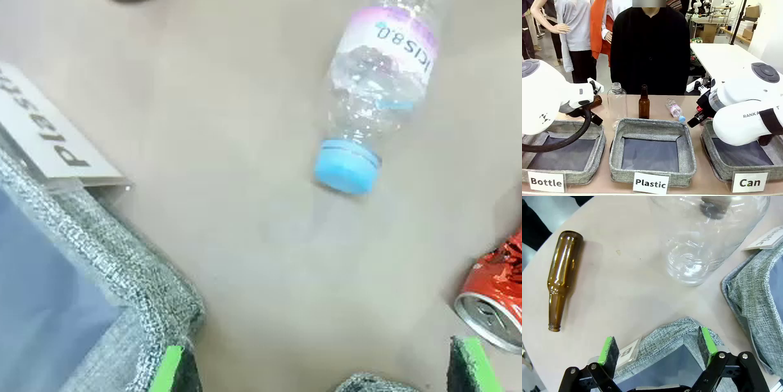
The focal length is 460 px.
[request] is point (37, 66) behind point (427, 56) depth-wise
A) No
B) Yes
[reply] B) Yes
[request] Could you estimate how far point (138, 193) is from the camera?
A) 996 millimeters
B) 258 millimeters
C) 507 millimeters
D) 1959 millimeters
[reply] B) 258 millimeters
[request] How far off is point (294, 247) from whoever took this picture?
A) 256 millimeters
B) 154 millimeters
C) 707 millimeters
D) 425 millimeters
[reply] A) 256 millimeters
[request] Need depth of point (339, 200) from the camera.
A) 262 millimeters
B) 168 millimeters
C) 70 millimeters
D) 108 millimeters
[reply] A) 262 millimeters
